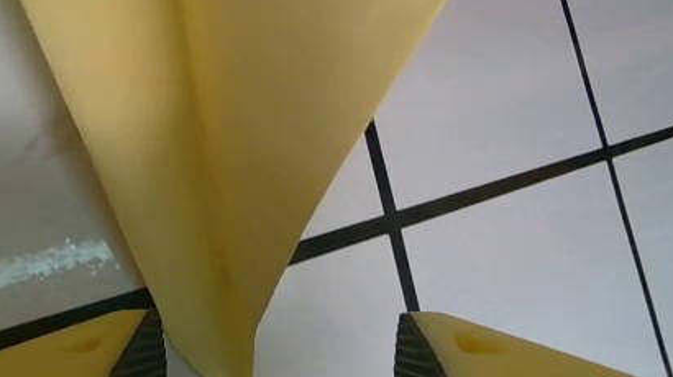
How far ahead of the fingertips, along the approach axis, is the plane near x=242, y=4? Around 0.024 m.
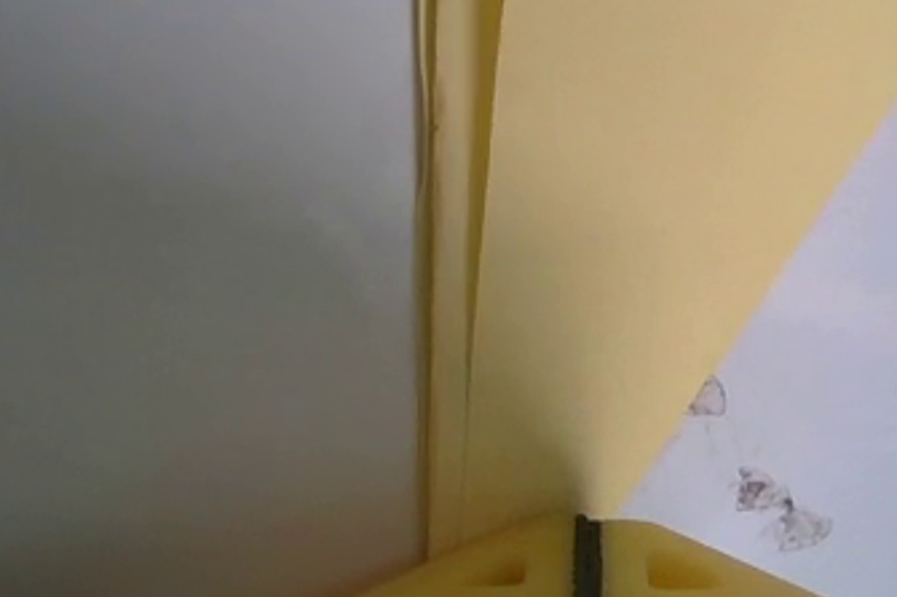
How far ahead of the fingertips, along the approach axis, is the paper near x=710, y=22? Around 0.021 m.
